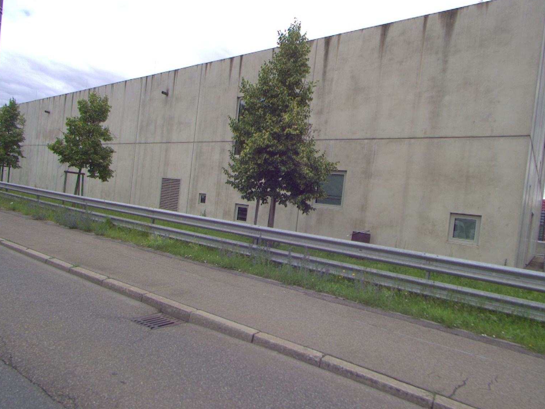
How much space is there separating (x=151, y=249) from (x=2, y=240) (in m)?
3.28

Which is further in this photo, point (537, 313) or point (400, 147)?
point (400, 147)

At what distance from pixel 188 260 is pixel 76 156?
35.5 feet

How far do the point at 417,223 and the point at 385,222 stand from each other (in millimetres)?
985

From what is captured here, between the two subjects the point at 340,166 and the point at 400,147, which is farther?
the point at 340,166

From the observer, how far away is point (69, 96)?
87.6 ft

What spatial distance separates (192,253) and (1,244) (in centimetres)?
417

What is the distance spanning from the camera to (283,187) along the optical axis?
32.9 ft

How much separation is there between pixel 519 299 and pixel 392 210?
197 inches

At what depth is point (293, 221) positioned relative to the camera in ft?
44.0

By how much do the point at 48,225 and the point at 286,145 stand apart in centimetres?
800

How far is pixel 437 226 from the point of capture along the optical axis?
10.2m

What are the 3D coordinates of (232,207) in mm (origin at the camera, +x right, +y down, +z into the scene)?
(-1698, 104, 15473)

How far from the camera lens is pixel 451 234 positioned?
10.0m

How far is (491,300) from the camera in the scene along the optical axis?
18.7 feet

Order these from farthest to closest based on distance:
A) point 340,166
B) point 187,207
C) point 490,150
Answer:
point 187,207 → point 340,166 → point 490,150

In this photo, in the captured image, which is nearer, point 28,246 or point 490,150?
point 28,246

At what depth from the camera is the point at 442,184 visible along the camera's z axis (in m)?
10.2

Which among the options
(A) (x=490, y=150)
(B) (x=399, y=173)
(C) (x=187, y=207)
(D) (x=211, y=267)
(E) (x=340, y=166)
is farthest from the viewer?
(C) (x=187, y=207)

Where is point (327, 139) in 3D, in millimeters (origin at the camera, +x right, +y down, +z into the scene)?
(1986, -2214, 12720)

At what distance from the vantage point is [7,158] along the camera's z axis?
73.3ft

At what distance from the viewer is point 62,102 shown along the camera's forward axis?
2737 centimetres

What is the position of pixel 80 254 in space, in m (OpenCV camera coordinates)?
(-4.08, 1.03, 7.70)
